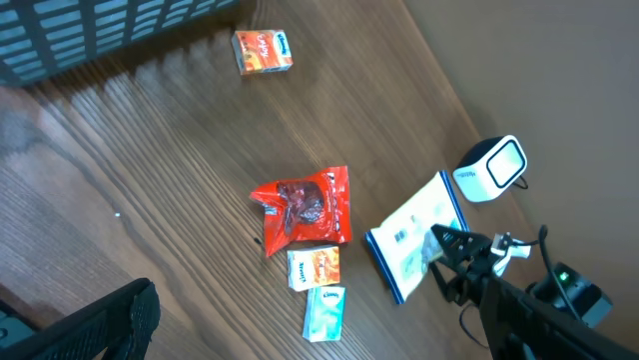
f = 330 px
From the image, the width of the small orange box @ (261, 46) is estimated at 74 mm.
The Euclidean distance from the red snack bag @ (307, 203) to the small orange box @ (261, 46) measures 220 mm.
